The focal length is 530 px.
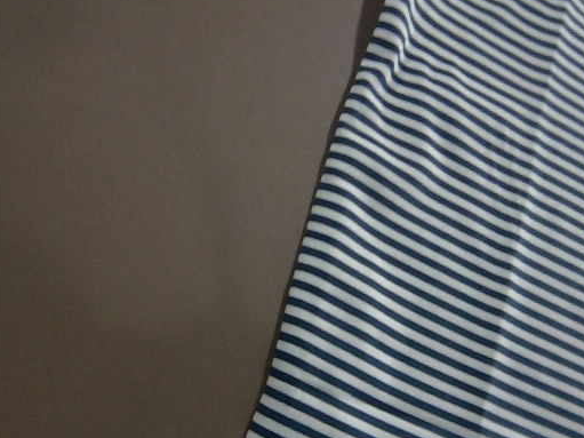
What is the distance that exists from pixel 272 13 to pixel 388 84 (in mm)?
52

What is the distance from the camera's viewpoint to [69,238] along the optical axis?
0.168 metres

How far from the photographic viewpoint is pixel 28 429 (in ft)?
0.505

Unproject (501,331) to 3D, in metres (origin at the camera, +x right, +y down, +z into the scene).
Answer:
(0.080, 0.043, 0.205)

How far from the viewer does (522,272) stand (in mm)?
213

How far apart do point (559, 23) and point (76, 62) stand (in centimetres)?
20.2

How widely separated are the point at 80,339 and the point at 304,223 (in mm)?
85

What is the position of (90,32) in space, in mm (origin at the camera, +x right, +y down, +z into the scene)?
(-69, -64, 183)

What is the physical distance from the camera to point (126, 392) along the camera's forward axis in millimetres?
164

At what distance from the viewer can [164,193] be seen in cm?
17.9

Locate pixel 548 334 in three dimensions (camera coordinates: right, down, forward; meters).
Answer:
(0.100, 0.045, 0.211)

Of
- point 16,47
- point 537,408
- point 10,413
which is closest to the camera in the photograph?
point 10,413

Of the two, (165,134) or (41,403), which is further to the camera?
(165,134)

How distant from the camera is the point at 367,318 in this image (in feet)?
0.621

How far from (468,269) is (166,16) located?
0.479 ft

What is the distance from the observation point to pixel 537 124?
23.0 cm

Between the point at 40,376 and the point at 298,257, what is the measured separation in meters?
0.092

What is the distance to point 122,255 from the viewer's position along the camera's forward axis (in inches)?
6.75

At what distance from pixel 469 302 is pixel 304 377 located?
0.072 meters

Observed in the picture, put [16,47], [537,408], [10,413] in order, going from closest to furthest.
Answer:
[10,413] < [16,47] < [537,408]

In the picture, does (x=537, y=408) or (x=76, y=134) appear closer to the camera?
(x=76, y=134)

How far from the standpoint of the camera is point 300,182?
194mm

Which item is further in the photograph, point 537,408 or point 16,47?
point 537,408
